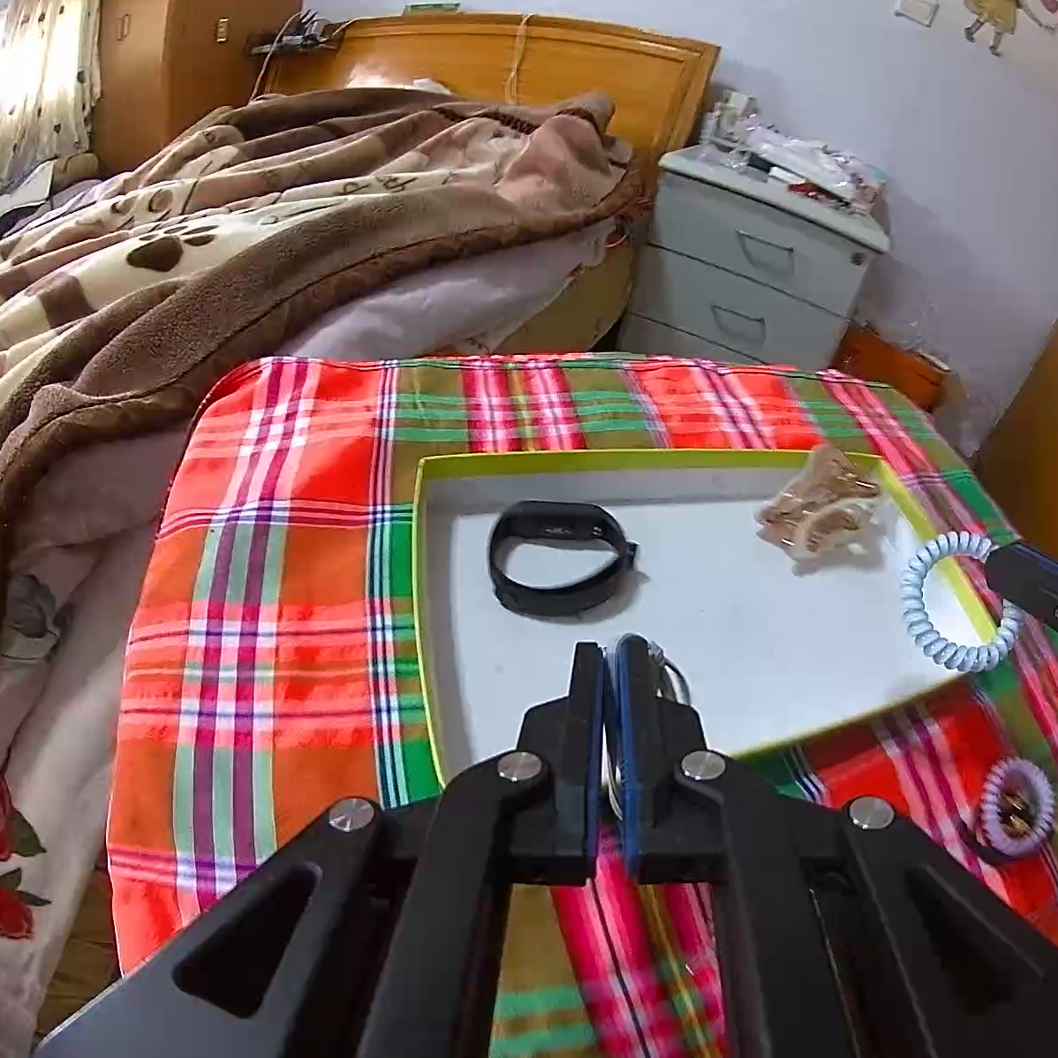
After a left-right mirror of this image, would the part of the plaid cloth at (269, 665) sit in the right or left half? right
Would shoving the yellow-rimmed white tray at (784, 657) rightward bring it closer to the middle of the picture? no
